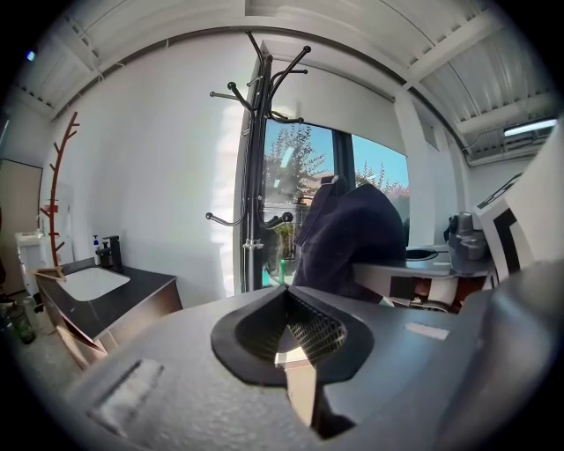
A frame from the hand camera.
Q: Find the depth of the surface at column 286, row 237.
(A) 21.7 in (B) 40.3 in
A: (B) 40.3 in
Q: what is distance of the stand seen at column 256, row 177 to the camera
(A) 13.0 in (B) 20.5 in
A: (A) 13.0 in
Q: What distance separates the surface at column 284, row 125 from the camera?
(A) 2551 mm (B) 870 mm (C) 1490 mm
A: (B) 870 mm
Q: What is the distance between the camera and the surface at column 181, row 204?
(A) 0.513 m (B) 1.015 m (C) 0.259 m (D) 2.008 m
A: (A) 0.513 m
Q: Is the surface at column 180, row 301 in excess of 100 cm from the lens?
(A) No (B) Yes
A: (A) No
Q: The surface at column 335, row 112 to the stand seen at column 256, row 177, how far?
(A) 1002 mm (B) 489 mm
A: (A) 1002 mm
